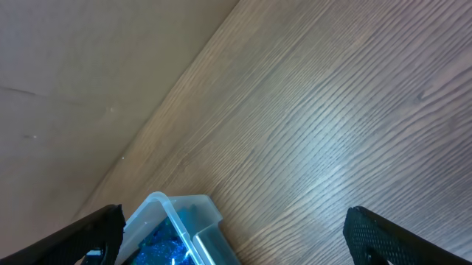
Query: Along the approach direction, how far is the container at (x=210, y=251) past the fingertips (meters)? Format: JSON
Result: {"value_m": 0.201}
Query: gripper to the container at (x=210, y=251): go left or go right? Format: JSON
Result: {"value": "left"}
